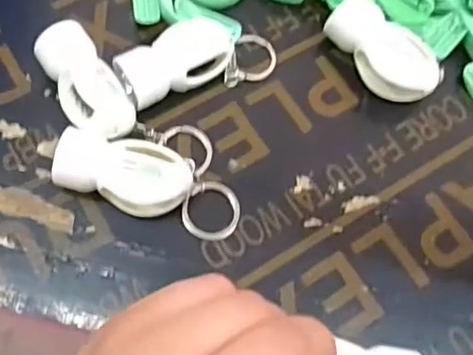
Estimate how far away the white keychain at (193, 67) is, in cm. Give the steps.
Edge pixels: (120, 78), (268, 42)
True size ≈ 8.6 cm
Size in pixels = √((268 - 120)² + (78 - 42)²) = 152 px
Focal length ≈ 570 px
Distance from the camera = focal length × true size / size in pixels = 570 × 8.6 / 152 = 32.2 cm
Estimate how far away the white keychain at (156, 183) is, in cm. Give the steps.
Edge pixels: (56, 144), (240, 206)
True size ≈ 9.7 cm
Size in pixels = √((240 - 56)² + (206 - 144)²) = 194 px
Distance from the camera = focal length × true size / size in pixels = 570 × 9.7 / 194 = 28.5 cm
